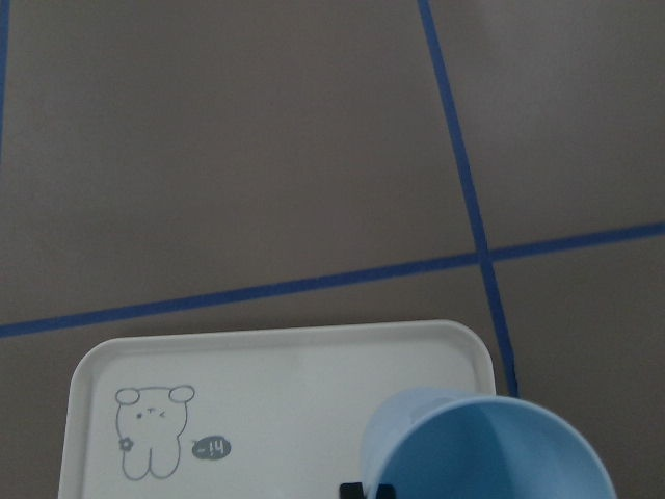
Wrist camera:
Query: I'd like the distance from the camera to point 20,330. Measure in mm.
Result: 384
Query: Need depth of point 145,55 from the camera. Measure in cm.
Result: 45
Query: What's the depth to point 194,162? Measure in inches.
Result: 16
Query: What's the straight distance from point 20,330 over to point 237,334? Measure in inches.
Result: 7
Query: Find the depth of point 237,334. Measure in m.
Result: 0.36
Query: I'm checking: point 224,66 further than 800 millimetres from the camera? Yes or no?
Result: no
